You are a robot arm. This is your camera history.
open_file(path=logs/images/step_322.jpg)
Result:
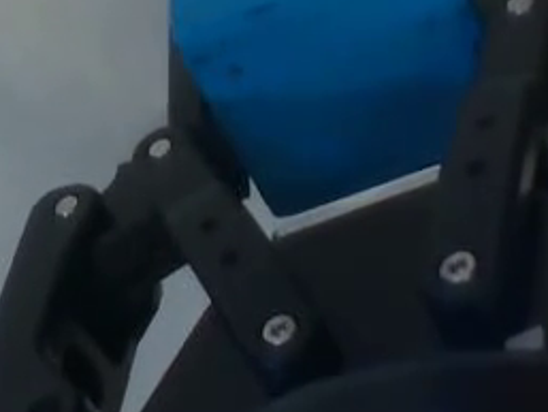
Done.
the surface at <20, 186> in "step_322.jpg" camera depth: 0.443 m.
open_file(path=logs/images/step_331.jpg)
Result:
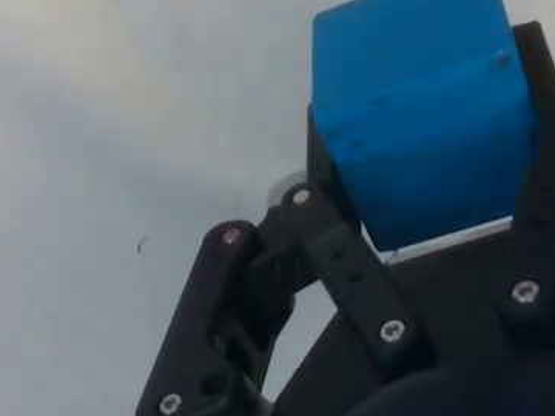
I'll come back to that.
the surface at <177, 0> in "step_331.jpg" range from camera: 0.466 m.
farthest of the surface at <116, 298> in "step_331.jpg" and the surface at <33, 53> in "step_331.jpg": The surface at <116, 298> in "step_331.jpg".
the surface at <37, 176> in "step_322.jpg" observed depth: 0.439 m.
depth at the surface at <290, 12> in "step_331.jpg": 0.465 m.
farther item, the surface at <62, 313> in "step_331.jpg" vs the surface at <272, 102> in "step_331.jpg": The surface at <62, 313> in "step_331.jpg".
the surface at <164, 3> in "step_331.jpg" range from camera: 0.468 m.
